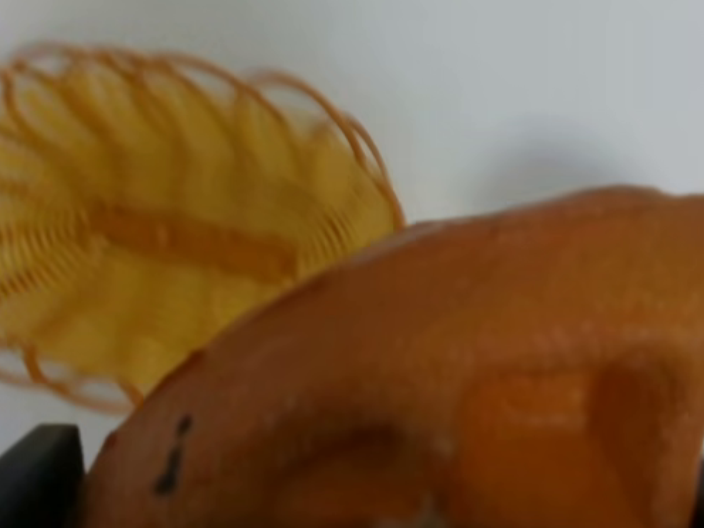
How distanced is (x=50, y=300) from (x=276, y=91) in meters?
0.116

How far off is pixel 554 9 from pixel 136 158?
6.48 inches

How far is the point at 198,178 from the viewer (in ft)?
1.038

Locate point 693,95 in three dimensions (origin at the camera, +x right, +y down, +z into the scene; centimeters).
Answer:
(12.1, -6.0, 31.1)

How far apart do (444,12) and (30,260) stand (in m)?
0.184

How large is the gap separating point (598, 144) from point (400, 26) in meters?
0.086

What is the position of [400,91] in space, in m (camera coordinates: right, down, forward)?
(0.019, -0.066, 0.327)

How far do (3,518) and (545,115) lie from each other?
25.4 cm

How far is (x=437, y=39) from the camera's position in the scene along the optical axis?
0.328 metres

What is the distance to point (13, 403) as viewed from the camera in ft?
1.077

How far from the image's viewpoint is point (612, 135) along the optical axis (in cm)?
31.2

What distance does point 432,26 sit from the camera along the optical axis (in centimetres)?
32.9

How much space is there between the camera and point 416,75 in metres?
0.327

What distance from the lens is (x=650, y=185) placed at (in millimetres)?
308

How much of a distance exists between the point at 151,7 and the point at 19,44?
5.6cm

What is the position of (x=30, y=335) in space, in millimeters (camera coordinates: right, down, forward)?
(-121, 27, 320)

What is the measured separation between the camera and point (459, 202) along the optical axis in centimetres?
31.8

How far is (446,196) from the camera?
319 millimetres
